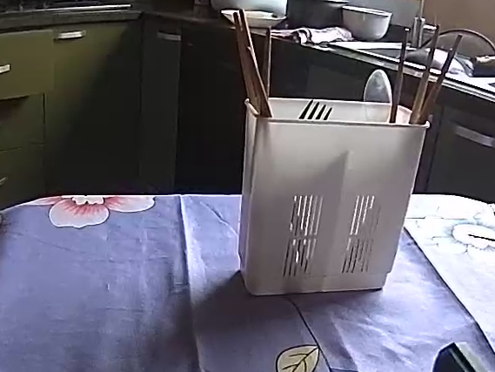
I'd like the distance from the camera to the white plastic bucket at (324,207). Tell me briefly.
Maybe 17 inches.
